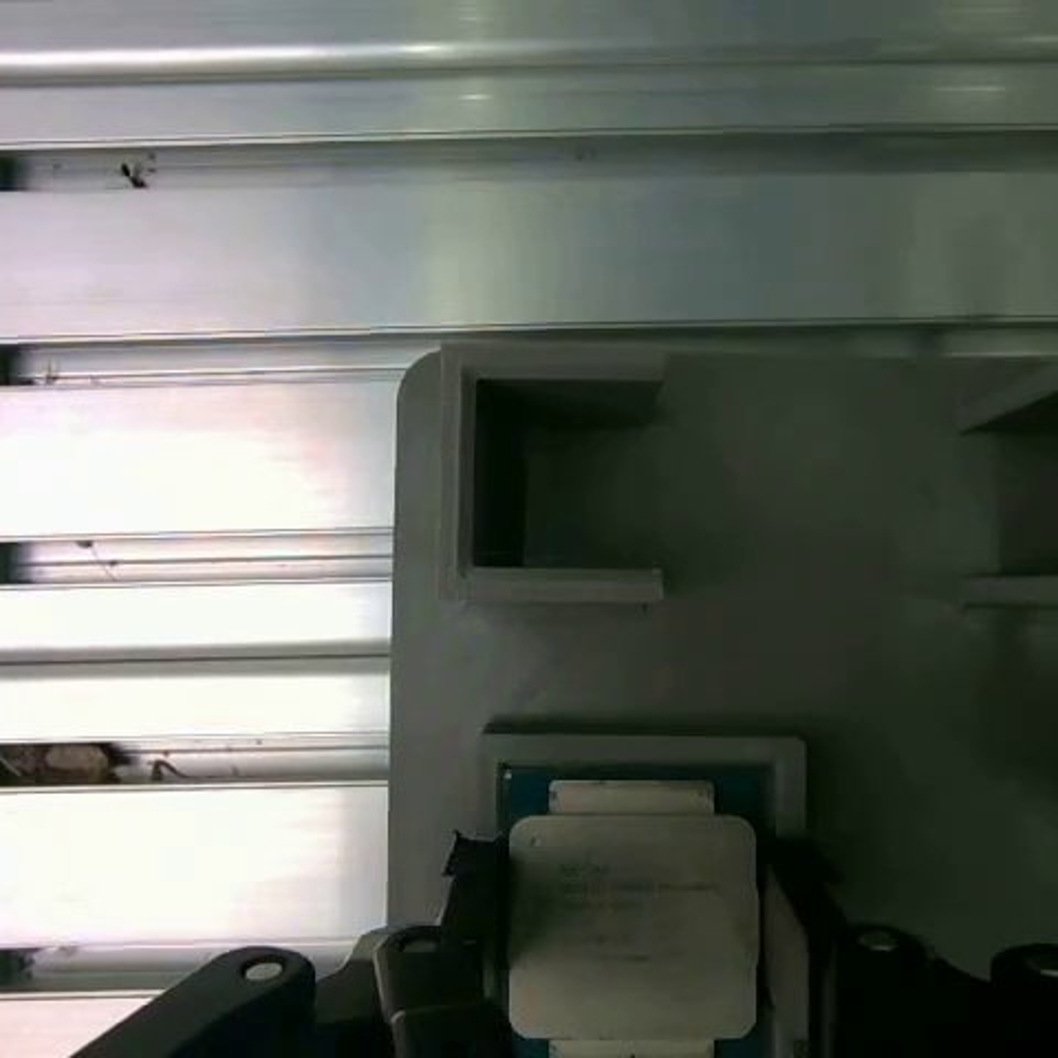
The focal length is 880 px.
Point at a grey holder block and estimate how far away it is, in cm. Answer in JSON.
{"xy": [541, 417], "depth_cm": 15.6}
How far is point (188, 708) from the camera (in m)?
0.171
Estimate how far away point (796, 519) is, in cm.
16.5
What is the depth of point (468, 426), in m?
0.128
